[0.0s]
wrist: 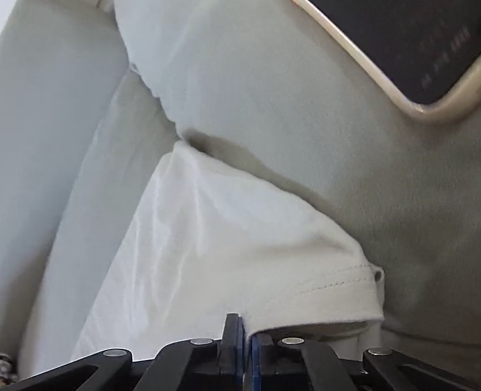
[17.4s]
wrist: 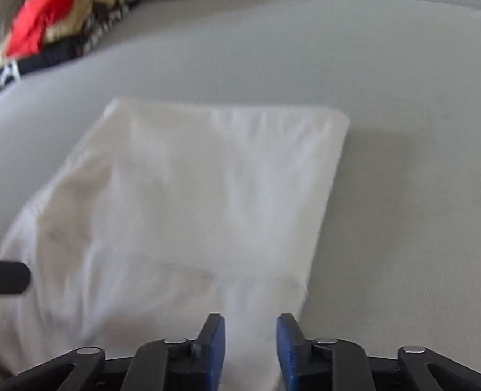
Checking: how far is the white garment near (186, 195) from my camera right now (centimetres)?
28.1 cm

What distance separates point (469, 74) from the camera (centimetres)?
34.5 cm

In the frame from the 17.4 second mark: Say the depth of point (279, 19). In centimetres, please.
49.6 cm

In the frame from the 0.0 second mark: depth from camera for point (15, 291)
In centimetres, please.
66.6 cm

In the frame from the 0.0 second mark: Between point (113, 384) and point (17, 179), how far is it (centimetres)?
60.5 cm

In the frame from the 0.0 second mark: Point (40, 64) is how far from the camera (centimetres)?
50.6 cm

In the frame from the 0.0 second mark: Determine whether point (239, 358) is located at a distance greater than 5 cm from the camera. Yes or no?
yes

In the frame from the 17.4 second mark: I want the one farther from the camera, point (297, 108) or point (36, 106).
point (36, 106)

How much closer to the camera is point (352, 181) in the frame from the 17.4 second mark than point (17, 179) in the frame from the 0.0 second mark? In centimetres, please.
30.7 cm

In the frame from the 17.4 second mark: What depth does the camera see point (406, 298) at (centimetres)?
19.7 cm

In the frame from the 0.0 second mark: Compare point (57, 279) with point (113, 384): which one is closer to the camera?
point (113, 384)

